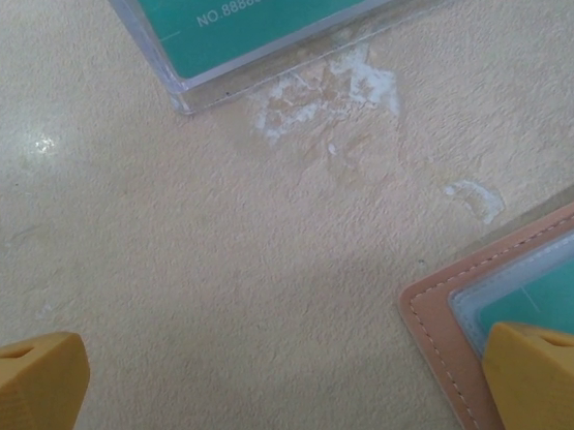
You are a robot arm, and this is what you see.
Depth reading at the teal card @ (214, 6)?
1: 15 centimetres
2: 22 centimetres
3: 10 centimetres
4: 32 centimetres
3
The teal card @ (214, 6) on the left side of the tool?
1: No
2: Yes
2
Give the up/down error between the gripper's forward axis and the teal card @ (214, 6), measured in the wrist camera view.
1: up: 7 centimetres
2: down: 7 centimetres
1
